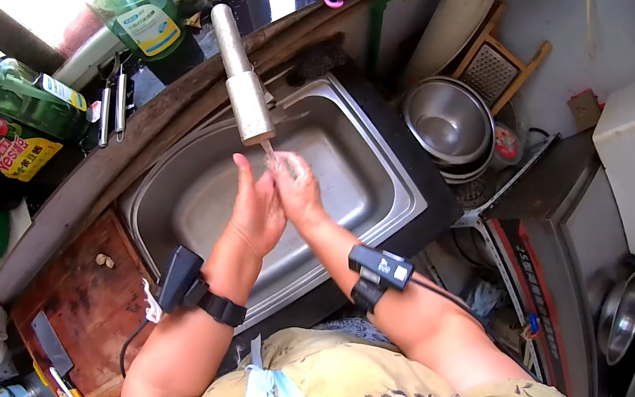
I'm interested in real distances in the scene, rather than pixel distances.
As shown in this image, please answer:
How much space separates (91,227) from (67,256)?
100mm

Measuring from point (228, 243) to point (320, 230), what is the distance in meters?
0.12

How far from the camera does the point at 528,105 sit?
65.3cm

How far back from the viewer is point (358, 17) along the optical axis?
53.4 centimetres

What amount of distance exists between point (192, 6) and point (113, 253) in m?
0.51

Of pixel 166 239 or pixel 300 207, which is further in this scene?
pixel 166 239

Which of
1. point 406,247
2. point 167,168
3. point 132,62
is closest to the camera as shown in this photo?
point 132,62

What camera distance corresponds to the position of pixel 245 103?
0.23 m

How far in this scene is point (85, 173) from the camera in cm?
40.9

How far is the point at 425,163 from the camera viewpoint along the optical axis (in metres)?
0.56

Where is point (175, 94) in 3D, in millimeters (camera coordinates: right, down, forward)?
(-242, -184, 438)

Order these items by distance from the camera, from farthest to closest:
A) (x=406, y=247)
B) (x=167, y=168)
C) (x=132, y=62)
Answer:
(x=167, y=168), (x=406, y=247), (x=132, y=62)

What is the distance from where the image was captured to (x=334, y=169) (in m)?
0.74

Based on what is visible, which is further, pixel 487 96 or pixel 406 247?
pixel 487 96

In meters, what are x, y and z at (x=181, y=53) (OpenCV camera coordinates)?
(-0.210, -0.232, 0.382)

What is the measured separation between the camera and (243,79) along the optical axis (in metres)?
0.24

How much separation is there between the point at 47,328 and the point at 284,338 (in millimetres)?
629

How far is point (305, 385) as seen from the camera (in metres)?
0.22

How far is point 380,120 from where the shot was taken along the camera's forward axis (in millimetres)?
575

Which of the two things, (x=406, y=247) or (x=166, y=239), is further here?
(x=166, y=239)

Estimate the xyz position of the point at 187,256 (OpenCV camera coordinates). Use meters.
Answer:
(-0.131, 0.059, 0.268)

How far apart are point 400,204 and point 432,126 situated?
1.085ft

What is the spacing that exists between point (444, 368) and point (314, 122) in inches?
24.38
